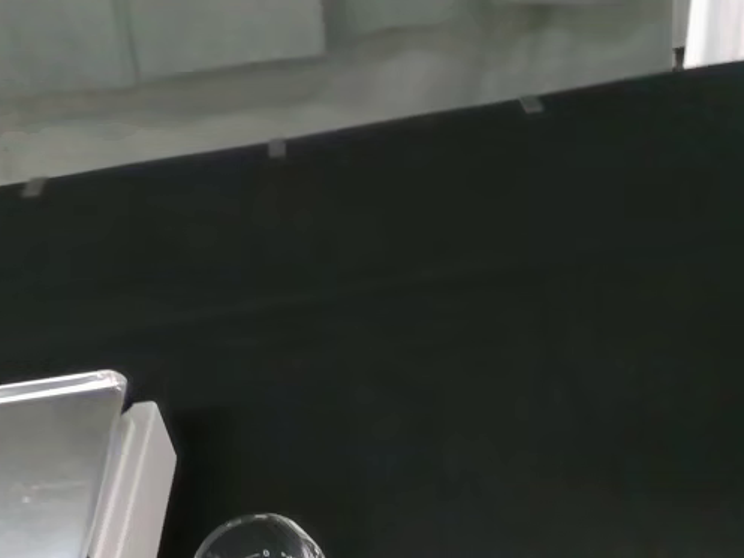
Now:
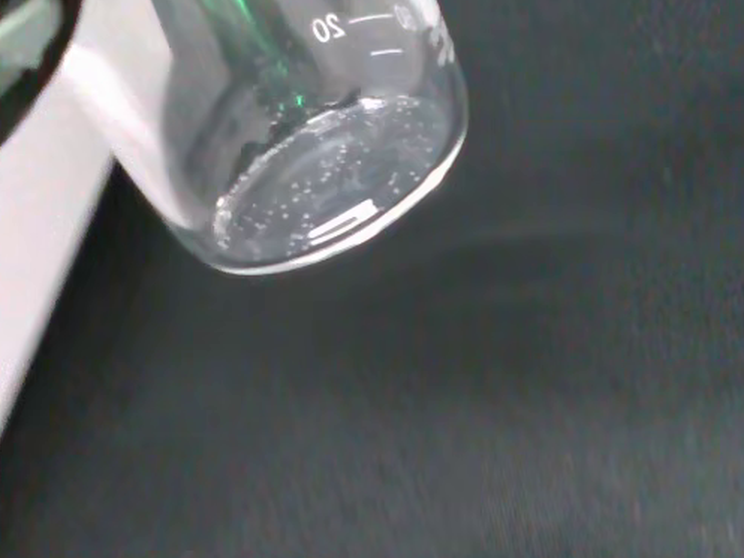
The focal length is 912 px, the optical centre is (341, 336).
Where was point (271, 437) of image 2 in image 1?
out of view
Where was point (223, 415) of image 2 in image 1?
out of view
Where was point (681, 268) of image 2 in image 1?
out of view
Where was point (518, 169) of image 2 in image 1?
[370, 557]
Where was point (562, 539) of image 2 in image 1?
out of view
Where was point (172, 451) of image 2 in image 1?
out of view
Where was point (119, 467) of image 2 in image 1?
out of view
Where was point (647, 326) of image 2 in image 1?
out of view
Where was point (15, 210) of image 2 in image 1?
out of view
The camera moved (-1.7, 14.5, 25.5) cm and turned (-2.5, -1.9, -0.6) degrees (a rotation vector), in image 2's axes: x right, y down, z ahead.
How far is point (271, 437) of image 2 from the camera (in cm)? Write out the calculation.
In image 1: out of view, so can't triangulate
Depth: about 18.5 cm
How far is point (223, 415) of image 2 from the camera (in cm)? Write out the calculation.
In image 1: out of view, so can't triangulate
Depth: about 19.2 cm
